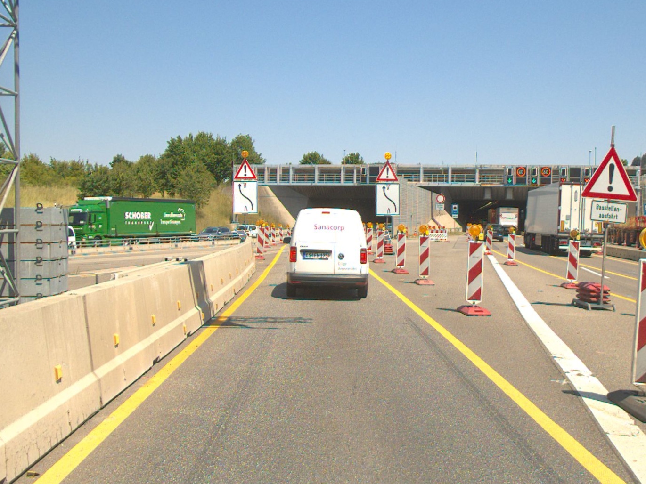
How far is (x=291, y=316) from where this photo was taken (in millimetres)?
12695

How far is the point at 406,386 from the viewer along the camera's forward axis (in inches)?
285

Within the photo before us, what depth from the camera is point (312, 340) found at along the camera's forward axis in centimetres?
1005

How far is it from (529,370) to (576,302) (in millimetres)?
8484

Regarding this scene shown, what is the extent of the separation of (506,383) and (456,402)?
127 centimetres

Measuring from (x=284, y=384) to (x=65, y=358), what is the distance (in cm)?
240

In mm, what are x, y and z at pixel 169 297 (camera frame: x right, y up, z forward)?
(-1858, -639, 9319)

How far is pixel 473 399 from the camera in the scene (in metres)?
6.76

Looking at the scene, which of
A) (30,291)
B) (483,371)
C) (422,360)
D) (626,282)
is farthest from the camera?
(626,282)

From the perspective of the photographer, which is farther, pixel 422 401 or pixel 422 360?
pixel 422 360

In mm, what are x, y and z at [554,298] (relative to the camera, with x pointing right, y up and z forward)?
(5153, -1208, 16751)

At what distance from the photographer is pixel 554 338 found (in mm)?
10828

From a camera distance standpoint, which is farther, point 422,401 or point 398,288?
point 398,288

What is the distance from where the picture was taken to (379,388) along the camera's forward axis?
288 inches

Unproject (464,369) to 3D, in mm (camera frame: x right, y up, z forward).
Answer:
(1527, -1309, 8156)

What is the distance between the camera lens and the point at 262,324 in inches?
462

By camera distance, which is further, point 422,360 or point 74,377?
point 422,360

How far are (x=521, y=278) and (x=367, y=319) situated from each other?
12.3 metres

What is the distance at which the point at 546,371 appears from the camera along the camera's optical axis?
8153mm

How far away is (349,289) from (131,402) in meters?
9.94

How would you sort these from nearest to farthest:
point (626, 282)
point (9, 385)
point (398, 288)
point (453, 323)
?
point (9, 385), point (453, 323), point (398, 288), point (626, 282)

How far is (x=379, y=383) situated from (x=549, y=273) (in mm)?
19855

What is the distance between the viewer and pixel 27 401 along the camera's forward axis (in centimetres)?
484
